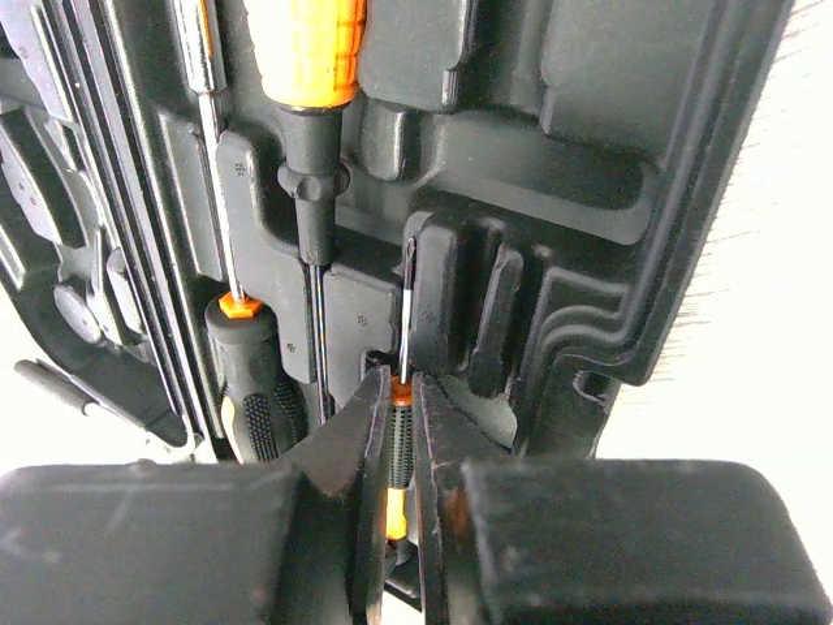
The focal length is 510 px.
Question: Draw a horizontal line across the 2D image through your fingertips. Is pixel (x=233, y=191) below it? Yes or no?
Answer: No.

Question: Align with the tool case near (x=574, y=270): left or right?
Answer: The tool case near (x=574, y=270)? right.

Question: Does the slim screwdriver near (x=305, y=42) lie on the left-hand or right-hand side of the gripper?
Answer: The slim screwdriver near (x=305, y=42)? left.

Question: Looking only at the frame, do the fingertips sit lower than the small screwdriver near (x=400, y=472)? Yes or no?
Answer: No.

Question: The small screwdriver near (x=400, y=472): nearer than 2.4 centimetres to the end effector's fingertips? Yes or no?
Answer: No.

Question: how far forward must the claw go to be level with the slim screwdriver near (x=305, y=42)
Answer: About 2.0 centimetres along the axis.

